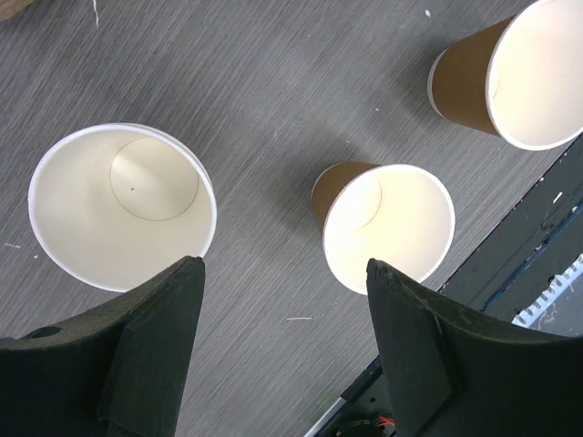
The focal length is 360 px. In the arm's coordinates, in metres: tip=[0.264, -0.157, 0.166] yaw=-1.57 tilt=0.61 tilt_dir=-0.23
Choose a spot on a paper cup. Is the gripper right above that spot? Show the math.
Paper cup: at (122, 204)
Going straight down, the gripper lands at: (257, 190)
Error right in the picture ~ -0.099 m
Error up in the picture ~ -0.002 m
Picture right, in the arm's axes = (cos(yaw), sin(yaw)) = (cos(-1.57), sin(-1.57)) = (0.001, -1.000)
Picture up, in the arm's axes = (-sin(yaw), cos(yaw)) = (1.000, 0.001)
Move = error right * picture right + error up * picture up = -0.099 * (0.001, -1.000) + (-0.002) * (1.000, 0.001) = (-0.002, 0.099) m
Goal = tip + move = (0.264, -0.157) + (-0.002, 0.099) = (0.262, -0.058) m
Length of the move = sqrt((-0.002)**2 + 0.099**2) = 0.099 m
Lined up (within 0.02 m)? 0.099 >= 0.02, so no
